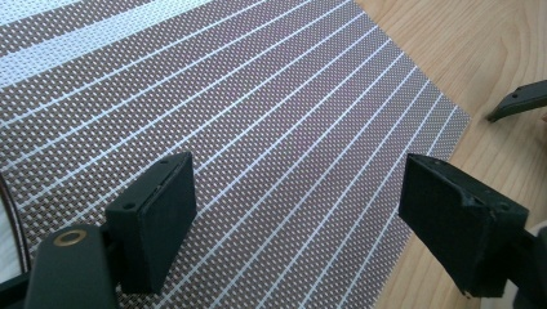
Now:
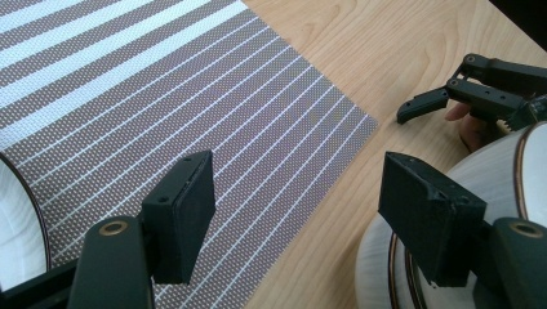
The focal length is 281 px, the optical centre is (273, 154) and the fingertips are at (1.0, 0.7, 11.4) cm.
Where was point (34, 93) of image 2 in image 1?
[6, 28]
